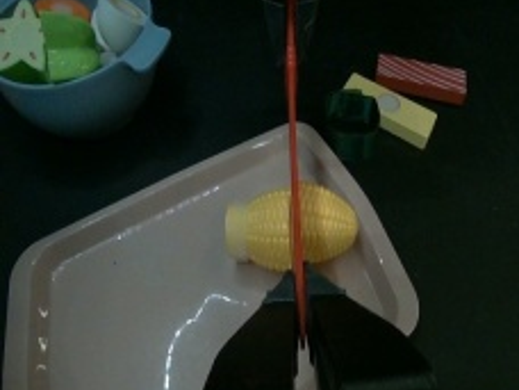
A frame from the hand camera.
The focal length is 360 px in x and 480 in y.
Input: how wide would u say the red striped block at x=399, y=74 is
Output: 0.023 m
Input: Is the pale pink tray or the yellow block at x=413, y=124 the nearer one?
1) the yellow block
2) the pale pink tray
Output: 2)
